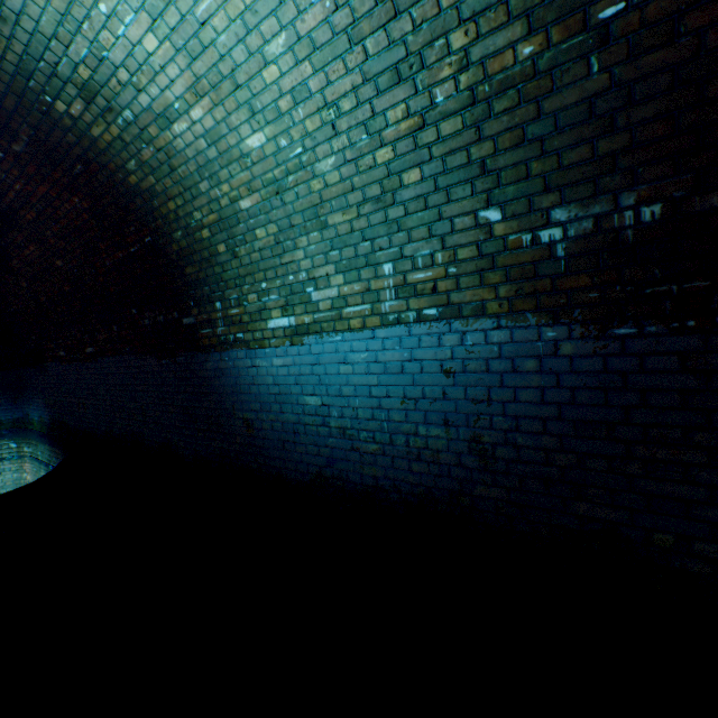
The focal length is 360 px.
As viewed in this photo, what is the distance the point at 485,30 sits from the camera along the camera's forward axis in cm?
186

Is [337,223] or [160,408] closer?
[337,223]

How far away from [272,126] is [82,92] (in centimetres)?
184

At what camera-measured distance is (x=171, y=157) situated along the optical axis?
335 cm

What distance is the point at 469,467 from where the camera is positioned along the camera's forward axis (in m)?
2.45

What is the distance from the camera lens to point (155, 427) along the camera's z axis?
16.9ft

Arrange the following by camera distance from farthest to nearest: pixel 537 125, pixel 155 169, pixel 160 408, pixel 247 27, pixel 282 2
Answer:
pixel 160 408 → pixel 155 169 → pixel 247 27 → pixel 282 2 → pixel 537 125

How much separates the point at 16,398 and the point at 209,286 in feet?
30.7

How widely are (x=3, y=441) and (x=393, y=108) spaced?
12507mm

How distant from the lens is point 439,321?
248 cm

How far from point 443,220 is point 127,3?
8.39ft

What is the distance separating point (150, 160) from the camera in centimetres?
348

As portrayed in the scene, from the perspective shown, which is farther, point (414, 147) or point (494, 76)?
point (414, 147)

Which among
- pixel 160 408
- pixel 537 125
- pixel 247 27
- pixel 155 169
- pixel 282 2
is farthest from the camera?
pixel 160 408

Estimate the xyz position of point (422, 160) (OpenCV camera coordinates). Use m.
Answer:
(0.41, -1.28, 2.32)

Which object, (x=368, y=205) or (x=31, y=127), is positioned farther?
(x=31, y=127)

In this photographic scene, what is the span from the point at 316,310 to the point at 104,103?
2.58m

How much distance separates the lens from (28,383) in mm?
9086

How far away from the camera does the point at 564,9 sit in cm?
169

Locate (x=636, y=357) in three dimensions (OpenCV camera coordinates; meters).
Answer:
(1.44, -0.01, 1.87)

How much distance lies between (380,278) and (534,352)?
119 cm

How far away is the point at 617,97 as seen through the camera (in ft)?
5.68

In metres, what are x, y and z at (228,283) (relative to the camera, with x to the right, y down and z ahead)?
(-1.38, -0.80, 3.79)
